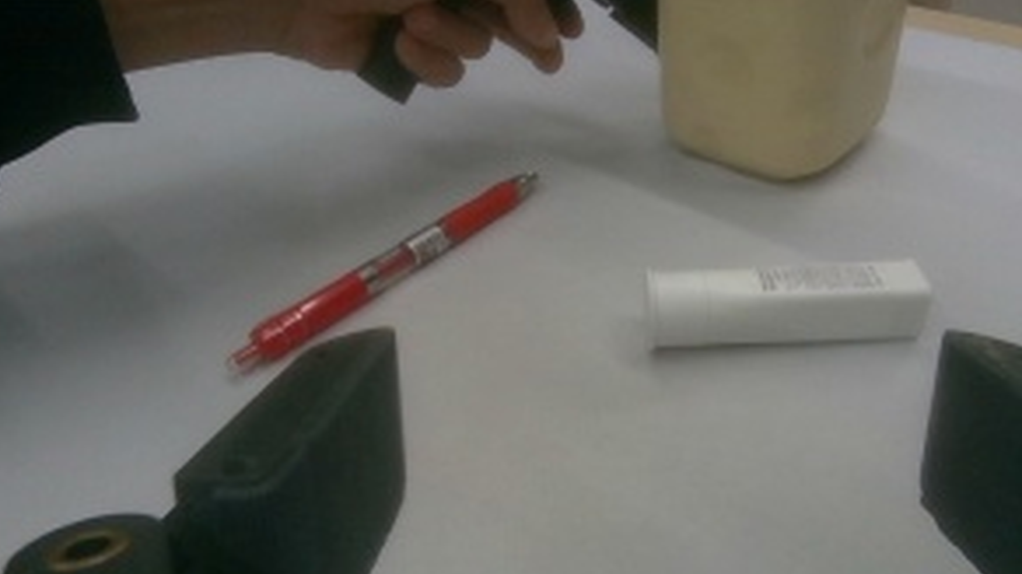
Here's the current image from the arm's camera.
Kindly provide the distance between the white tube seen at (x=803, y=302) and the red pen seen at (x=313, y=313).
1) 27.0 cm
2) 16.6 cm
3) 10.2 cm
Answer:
2
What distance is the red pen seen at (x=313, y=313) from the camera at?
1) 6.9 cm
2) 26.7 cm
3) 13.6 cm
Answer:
2
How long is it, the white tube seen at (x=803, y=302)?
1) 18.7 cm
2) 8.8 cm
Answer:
2
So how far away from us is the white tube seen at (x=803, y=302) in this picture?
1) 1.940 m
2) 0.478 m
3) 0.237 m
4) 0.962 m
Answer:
3
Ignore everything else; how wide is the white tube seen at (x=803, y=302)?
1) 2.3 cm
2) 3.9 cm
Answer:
1
